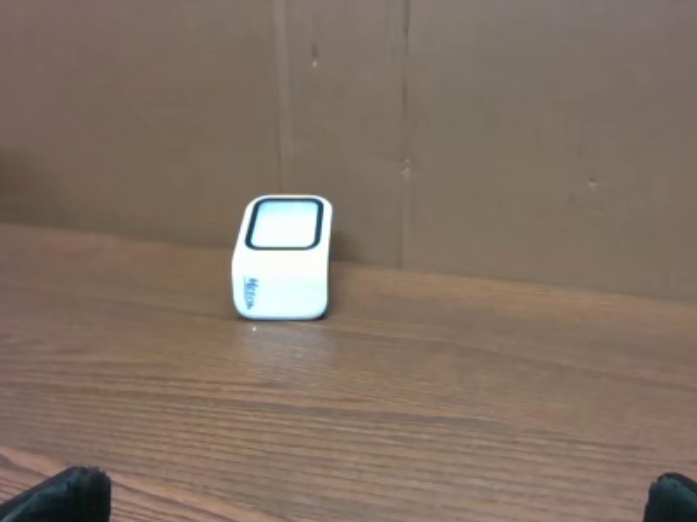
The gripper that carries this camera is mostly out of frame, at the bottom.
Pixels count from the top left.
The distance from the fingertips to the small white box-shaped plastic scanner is 44.5cm.
